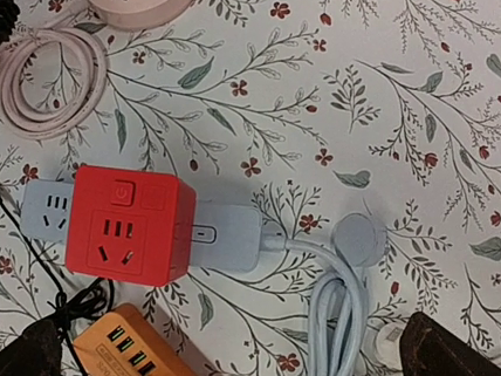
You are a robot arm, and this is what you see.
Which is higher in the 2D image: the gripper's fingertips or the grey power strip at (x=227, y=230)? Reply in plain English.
The grey power strip at (x=227, y=230) is higher in the 2D image.
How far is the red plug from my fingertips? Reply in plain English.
I estimate 11.8 cm.
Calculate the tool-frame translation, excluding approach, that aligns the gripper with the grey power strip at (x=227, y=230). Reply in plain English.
Move 0.1 cm right and 7.2 cm down.
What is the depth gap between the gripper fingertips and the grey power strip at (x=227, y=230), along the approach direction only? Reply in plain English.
I'd say 14.3 cm.
